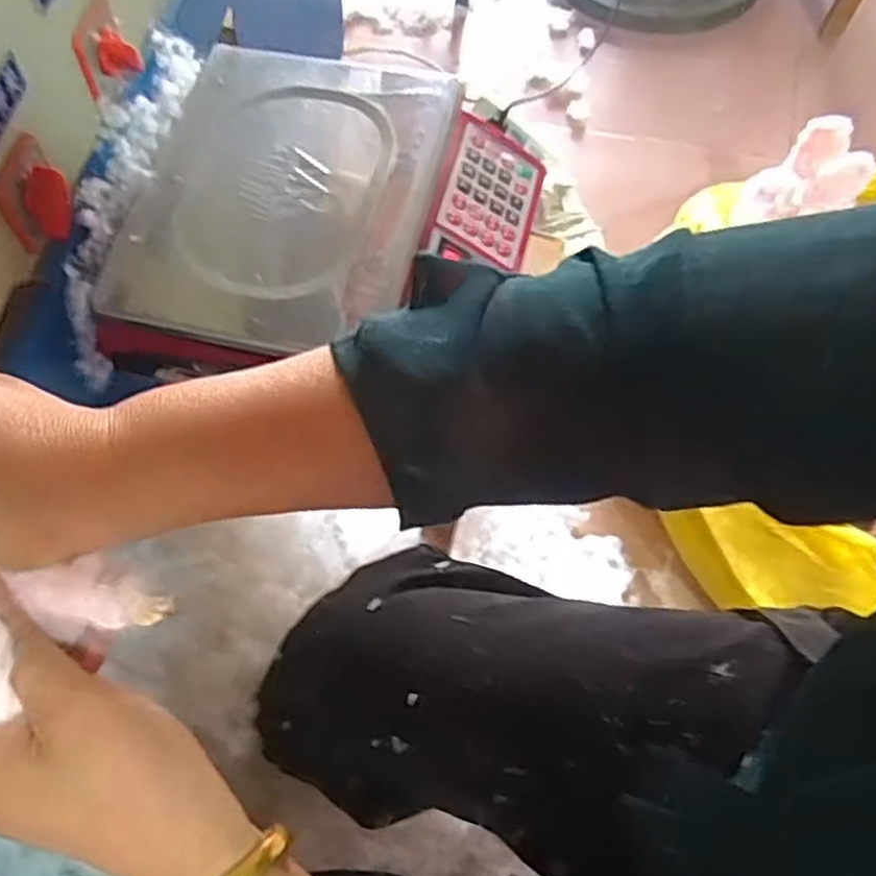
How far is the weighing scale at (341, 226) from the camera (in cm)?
61.7
